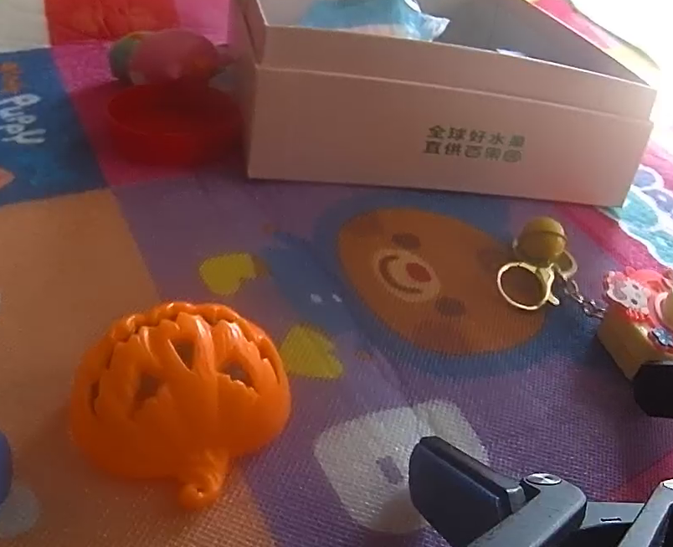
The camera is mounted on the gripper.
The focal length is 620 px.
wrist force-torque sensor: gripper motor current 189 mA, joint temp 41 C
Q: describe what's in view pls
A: A colourful cartoon-print mat holds an orange pumpkin-shaped toy, a pale open box with green Chinese text, a keychain with a round bell, and a red round item, with dark gripper parts at the lower right.
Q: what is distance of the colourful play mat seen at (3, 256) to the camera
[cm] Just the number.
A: 20.1
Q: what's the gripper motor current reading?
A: The gripper motor current is 189 mA.
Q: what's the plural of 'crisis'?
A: The plural of 'crisis' is 'crises'.
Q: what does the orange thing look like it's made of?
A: It looks like plastic.
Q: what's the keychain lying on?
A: It's lying on the colourful printed mat.
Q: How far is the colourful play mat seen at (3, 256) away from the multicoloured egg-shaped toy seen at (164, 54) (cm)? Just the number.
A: 15.6
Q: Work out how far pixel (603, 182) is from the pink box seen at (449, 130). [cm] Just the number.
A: 9.6
